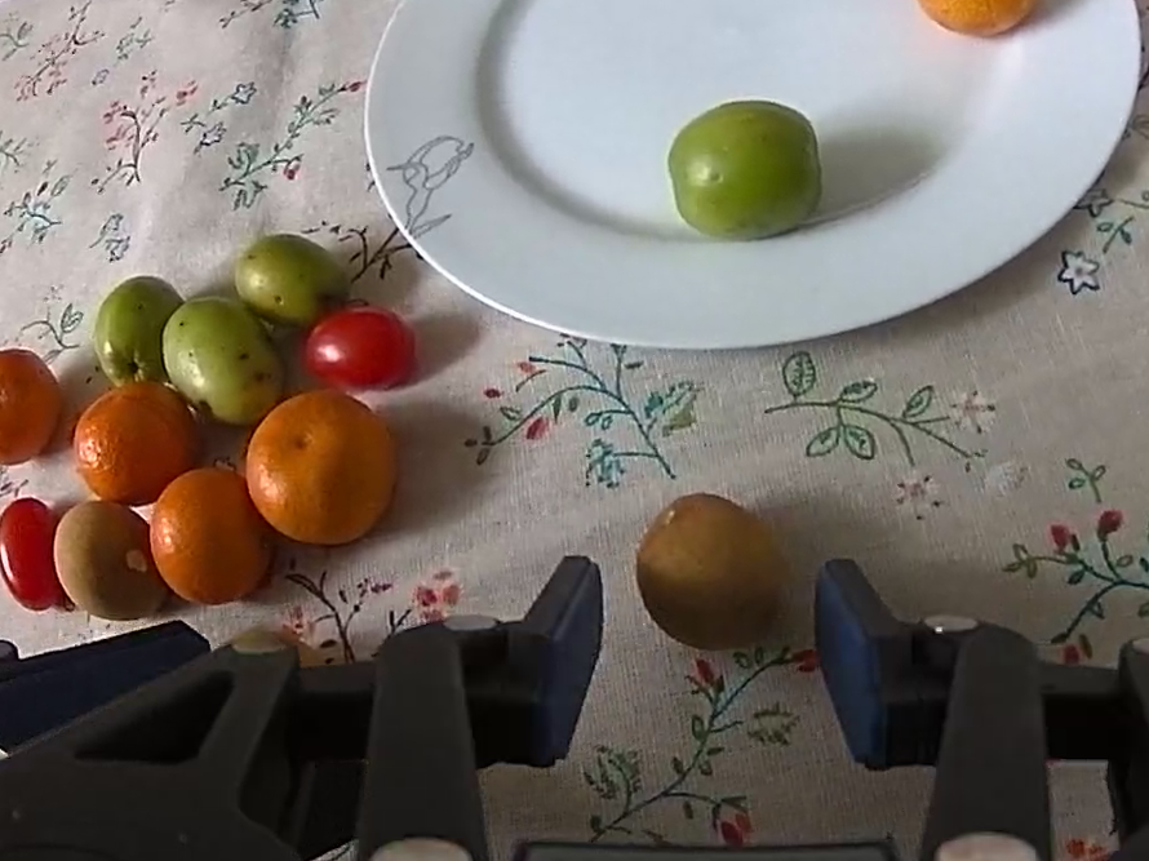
1. Ranking the objects by how close they appear to the image's bottom edge, closest first, does the green fruit located at (748, 172) rank above the cherry tomato located at (360, 346)? Answer in JSON.
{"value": "no"}
2. To centre the green fruit located at (748, 172) in a zoomed-in view, which direction should the view window pan, left or right? Answer in JSON.
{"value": "right"}
3. Sweeping a ruler's edge top-to-bottom across the picture, which object does it meet first, the cherry tomato located at (360, 346) or the green fruit located at (748, 172)? Answer in JSON.
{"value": "the green fruit"}
4. To bring the cherry tomato located at (360, 346) into the middle of the view after focusing on the green fruit located at (748, 172), should I tell the operator to pan left or right? Answer in JSON.
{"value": "left"}
